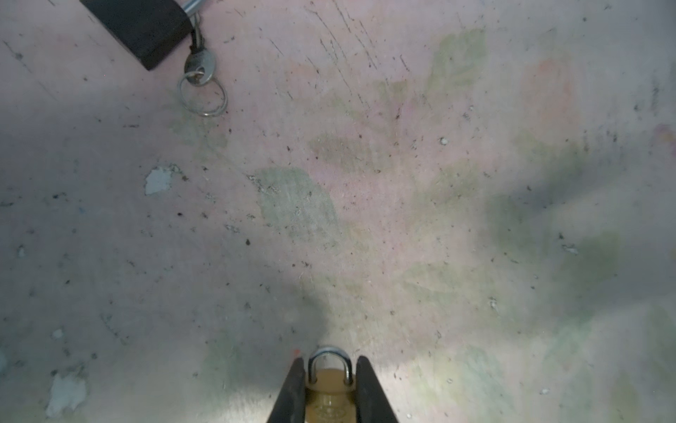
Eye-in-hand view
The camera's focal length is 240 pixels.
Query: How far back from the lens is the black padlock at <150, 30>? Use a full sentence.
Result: The black padlock at <150, 30> has a depth from the camera of 10.1 centimeters.
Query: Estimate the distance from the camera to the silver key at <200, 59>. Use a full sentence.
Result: Looking through the camera, the silver key at <200, 59> is about 11.2 centimeters away.
